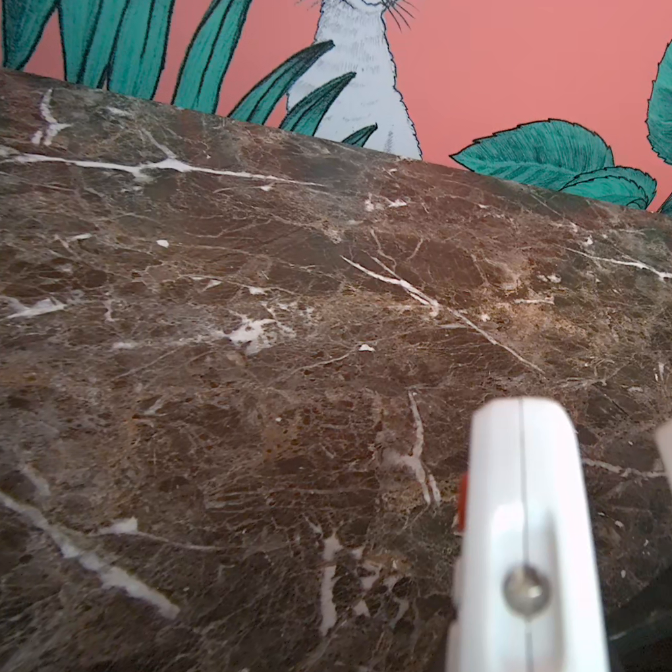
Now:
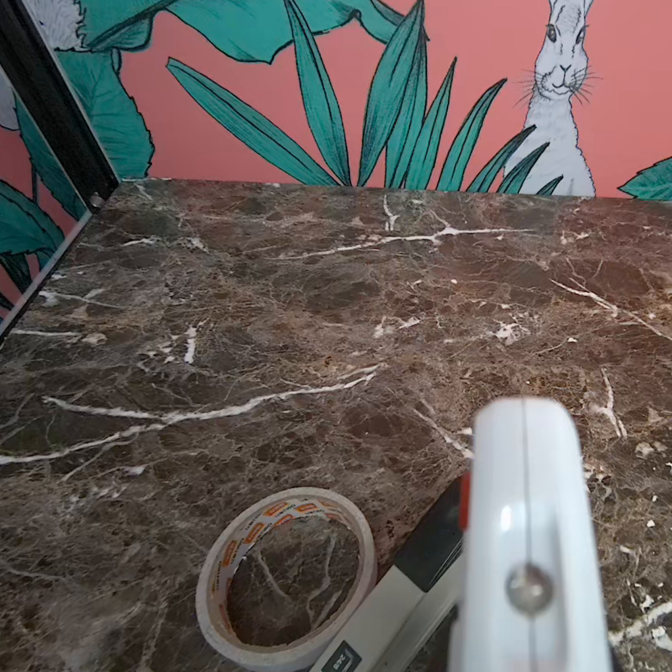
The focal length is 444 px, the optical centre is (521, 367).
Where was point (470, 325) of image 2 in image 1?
[180, 318]
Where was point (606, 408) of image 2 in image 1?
[411, 456]
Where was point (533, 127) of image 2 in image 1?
[329, 44]
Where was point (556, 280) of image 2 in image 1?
[351, 258]
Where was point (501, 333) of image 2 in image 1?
[241, 333]
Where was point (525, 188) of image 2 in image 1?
[322, 132]
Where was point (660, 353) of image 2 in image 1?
[494, 369]
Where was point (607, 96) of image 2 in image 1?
[433, 26]
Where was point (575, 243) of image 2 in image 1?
[386, 212]
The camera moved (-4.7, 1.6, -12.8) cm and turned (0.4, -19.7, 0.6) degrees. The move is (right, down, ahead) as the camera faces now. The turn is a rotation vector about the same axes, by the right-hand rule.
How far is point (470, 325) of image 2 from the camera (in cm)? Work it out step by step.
Match in image 1: (180, 318)
Lens distortion: small
Corrected for the turn = (180, 318) rotated by (-0.4, 19.7, -0.6) degrees = (378, 331)
Disparity in x = 378 - 470 = -92 px
Pixels from centre = 378 - 521 = -143 px
Depth = (focal length * move right - pixels from centre * move ahead) / disparity = (444 * (-4.7) - (-143) * (-12.8)) / (-92) = (-2086.8 - 1830.4) / (-92) = -3917.2 / (-92) = 42.6 cm
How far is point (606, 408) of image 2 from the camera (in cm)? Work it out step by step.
Match in image 1: (411, 456)
Lens distortion: small
Corrected for the turn = (411, 456) rotated by (-0.4, 19.7, -0.6) degrees = (567, 457)
Disparity in y = 457 - 408 = 49 px
Pixels from centre = 457 - 367 = 90 px
Depth = (focal length * move down - pixels from centre * move ahead) / disparity = (444 * 1.6 - 90 * (-12.8)) / 49 = (710.4 - (-1152)) / 49 = 1862.4 / 49 = 38.0 cm
